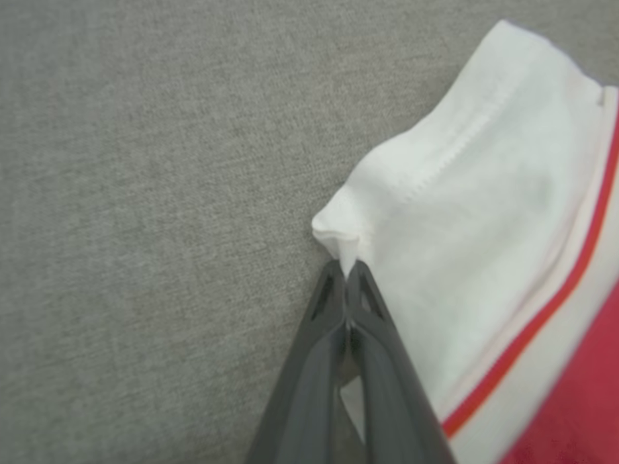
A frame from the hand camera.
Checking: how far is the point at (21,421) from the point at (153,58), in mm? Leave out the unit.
120
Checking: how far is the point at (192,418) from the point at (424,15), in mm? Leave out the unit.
173
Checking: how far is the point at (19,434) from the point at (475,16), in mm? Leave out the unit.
218
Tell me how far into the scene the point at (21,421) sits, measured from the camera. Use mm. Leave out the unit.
87
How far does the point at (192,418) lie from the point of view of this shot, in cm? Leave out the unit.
8.7
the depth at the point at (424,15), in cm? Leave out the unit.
13.9
